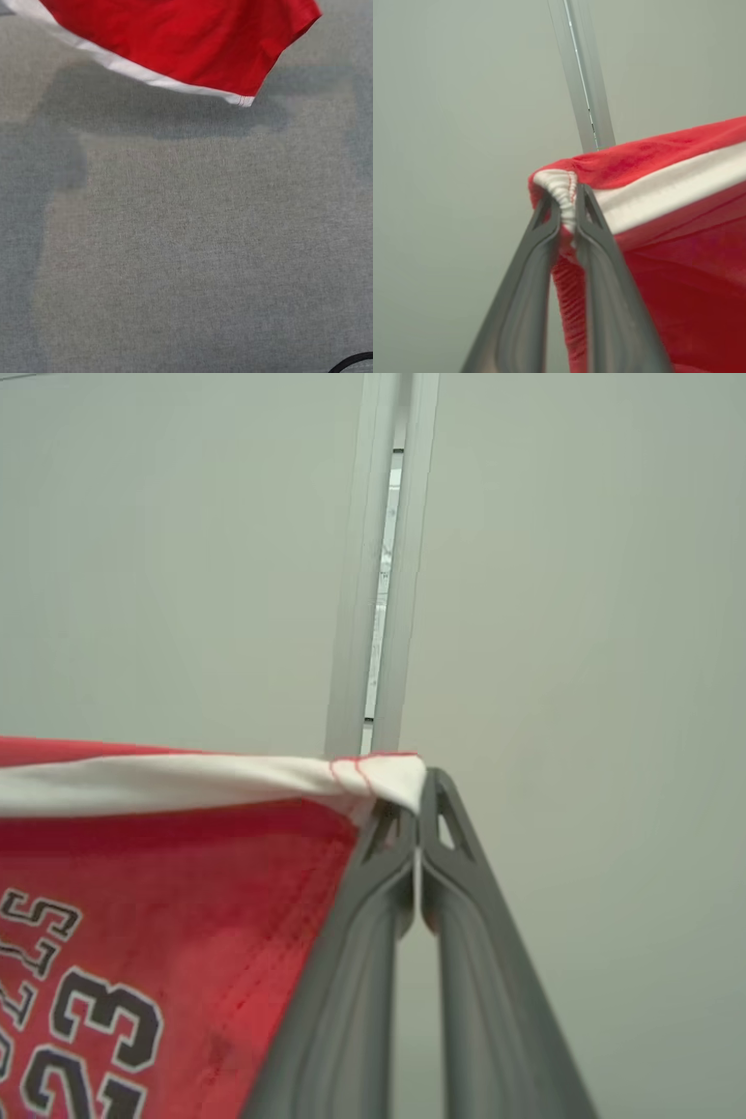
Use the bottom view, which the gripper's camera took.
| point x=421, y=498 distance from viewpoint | 0.474 m |
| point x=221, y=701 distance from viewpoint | 0.516 m |
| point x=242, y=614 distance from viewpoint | 0.511 m |
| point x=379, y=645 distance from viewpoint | 0.487 m |
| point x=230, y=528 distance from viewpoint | 0.512 m |
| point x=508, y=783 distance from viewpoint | 0.461 m |
